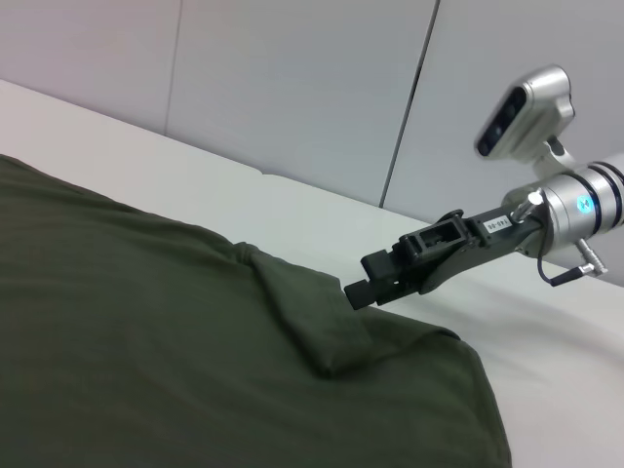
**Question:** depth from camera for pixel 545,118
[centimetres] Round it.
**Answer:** Roughly 46 centimetres.

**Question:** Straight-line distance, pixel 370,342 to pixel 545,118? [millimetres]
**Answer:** Somewhere around 219 millimetres.

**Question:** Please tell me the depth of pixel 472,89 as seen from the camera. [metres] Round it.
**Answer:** Roughly 0.72 metres.

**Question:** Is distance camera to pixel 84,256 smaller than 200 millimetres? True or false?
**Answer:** False.

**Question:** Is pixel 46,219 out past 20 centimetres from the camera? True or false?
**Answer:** True.

